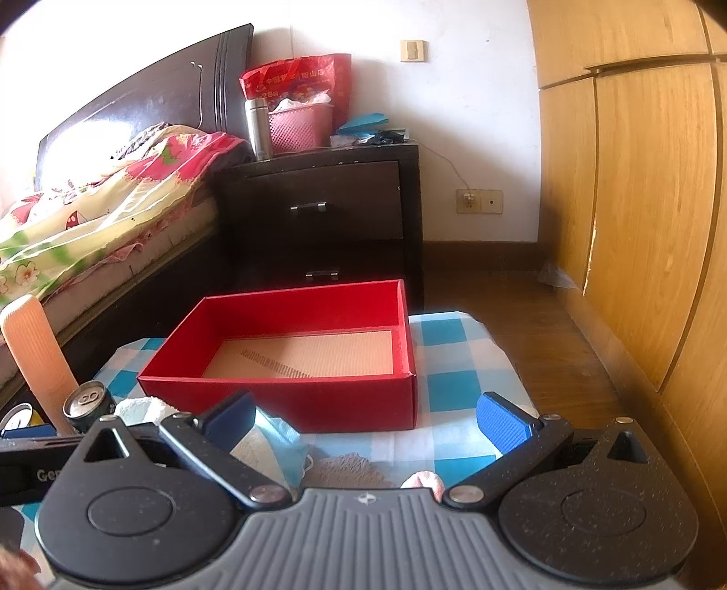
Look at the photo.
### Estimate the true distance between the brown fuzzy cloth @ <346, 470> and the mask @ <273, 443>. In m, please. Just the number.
0.082

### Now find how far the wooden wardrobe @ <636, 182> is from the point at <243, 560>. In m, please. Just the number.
0.771

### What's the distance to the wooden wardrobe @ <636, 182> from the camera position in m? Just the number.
0.475

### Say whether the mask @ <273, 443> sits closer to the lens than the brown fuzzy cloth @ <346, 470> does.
yes

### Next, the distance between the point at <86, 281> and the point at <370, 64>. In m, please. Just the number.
1.069

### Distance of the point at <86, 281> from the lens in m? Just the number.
0.434

